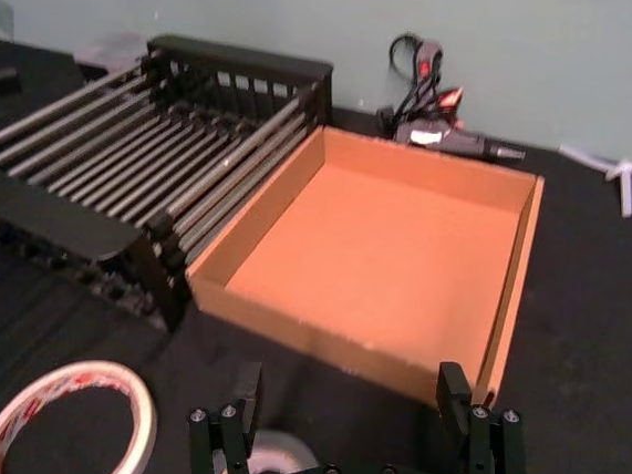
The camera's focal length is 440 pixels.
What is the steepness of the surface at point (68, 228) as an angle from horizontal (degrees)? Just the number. 2
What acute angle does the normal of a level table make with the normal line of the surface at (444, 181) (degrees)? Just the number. 86
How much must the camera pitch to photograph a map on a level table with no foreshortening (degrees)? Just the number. 47
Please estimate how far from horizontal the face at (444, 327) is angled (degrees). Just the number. 1
